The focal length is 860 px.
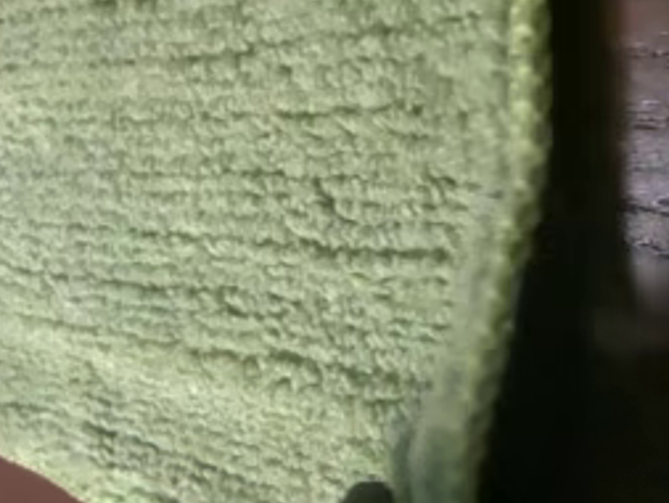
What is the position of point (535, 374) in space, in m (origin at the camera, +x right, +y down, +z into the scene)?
(0.020, 0.012, 0.082)

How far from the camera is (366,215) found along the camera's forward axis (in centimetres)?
8.5

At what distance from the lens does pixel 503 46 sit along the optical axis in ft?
0.225

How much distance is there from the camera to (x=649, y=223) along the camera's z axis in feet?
0.221

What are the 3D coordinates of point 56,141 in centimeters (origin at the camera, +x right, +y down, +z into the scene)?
(-3.7, -1.5, 11.9)

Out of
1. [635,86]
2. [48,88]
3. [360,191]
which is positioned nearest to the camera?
[635,86]

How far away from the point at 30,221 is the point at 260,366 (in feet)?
0.159

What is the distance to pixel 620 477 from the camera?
0.080m

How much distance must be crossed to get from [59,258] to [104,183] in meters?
0.020

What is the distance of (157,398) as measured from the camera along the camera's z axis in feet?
0.403

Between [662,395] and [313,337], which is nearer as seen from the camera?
[662,395]

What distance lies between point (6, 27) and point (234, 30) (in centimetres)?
4.5

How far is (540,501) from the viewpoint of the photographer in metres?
0.087

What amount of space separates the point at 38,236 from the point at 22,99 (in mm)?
21

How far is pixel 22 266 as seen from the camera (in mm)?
138

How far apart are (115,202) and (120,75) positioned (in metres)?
0.018

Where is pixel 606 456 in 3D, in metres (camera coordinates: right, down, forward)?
(0.026, 0.019, 0.080)

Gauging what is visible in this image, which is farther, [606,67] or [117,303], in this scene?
[117,303]

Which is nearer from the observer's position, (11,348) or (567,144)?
(567,144)

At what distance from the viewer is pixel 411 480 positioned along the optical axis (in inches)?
3.50

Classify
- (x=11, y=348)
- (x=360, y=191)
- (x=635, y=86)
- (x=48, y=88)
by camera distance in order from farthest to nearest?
(x=11, y=348)
(x=48, y=88)
(x=360, y=191)
(x=635, y=86)

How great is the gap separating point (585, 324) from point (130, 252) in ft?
0.208

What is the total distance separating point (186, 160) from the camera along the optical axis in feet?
0.335
